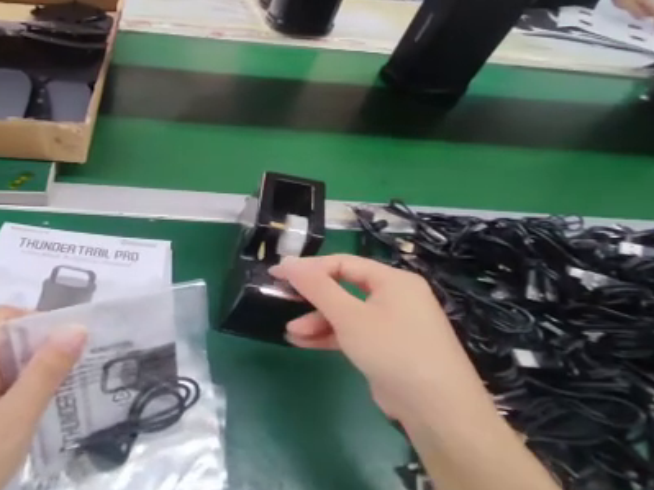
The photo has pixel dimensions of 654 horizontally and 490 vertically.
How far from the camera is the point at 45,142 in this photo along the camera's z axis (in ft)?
1.201

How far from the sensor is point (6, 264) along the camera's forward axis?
12.70 inches

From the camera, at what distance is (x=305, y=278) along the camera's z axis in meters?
0.315

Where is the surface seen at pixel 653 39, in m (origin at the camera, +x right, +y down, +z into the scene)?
(0.633, -0.533, 1.109)

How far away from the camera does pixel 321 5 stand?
0.722 m

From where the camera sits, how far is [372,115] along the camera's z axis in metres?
0.834

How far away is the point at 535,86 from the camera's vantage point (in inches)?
36.84

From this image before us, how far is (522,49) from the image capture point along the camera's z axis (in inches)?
35.99

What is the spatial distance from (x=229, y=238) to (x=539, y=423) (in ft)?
0.769

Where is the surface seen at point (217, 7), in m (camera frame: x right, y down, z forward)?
(-0.161, -0.510, 0.753)

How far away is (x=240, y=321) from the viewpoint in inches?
14.82

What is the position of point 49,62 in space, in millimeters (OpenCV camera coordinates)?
(-249, -213, 399)

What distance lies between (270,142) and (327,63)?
0.676 feet

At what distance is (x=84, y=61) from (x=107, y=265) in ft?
0.881

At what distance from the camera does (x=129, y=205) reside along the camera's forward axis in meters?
0.426
